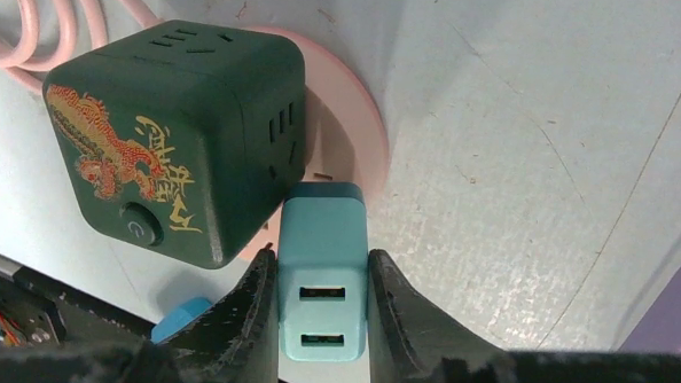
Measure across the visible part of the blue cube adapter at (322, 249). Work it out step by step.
Physical size ≈ 5.5 cm
Edges: (322, 182), (322, 360)
Size in pixels = 360 − 182 = 178 px
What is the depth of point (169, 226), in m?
0.142
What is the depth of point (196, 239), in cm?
14.0
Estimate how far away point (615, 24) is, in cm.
14.8
